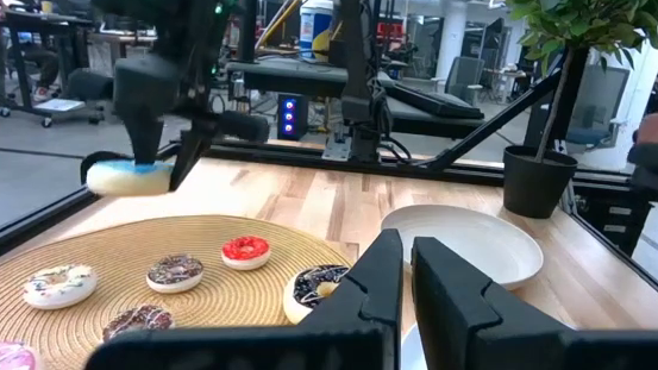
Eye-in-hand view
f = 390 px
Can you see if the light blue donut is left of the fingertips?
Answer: yes
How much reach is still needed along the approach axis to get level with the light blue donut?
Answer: approximately 27.0 centimetres
